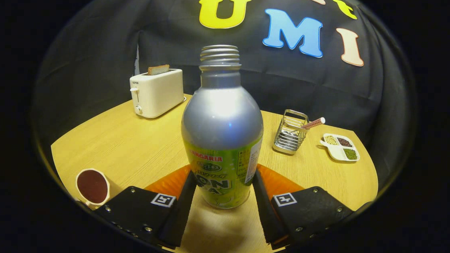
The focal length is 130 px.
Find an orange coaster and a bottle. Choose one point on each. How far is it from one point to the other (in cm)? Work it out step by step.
Orange coaster: at (277, 181), depth ≈ 9.9 cm
Bottle: at (222, 133), depth ≈ 7.6 cm
Difference across the image ≈ 7.6 cm
Depth difference = 9.9 − 7.6 = 2.3 cm
Total distance = √(difference across the image² + depth difference²) = √(7.6² + 2.3²) = 7.9 cm
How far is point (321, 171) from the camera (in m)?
0.23
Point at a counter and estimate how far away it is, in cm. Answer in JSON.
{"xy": [134, 145], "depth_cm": 29.9}
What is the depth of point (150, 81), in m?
0.38
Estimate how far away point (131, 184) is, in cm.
18.5
